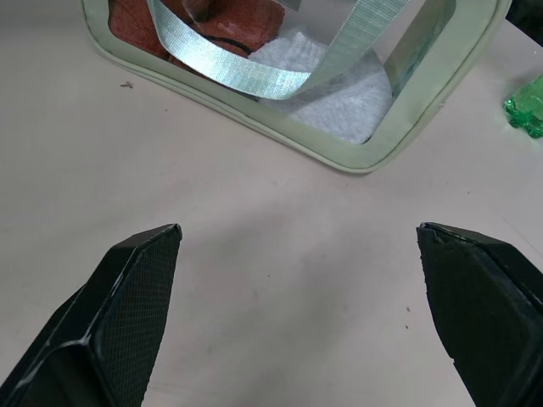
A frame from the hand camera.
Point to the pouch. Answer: (373, 127)
